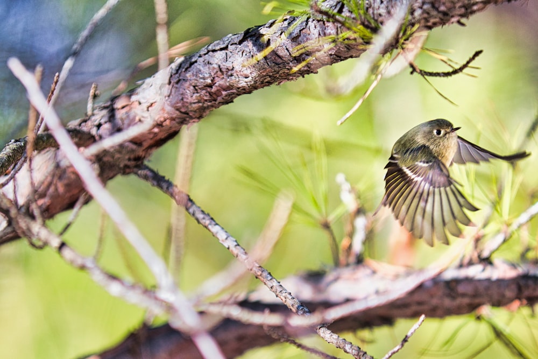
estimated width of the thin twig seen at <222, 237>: 0.6 cm
